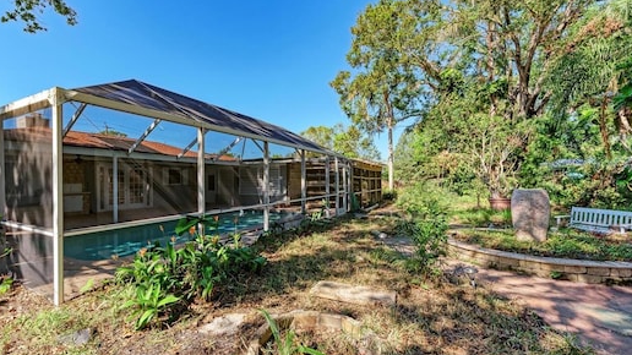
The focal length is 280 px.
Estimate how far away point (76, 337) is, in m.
2.543
